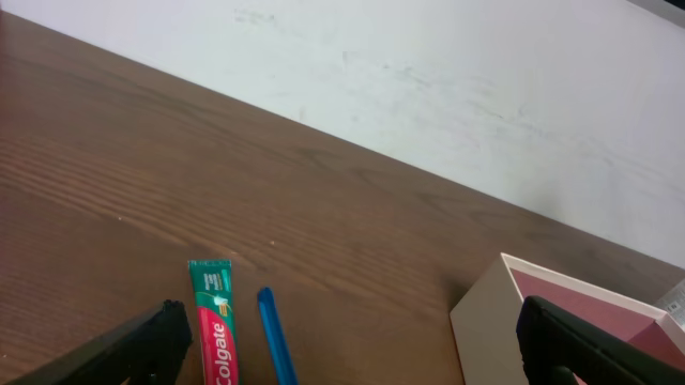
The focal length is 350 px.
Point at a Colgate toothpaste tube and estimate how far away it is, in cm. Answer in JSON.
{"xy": [210, 272], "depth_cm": 28.3}
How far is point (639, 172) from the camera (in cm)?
62.4
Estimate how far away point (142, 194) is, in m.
0.339
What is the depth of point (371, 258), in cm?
39.0
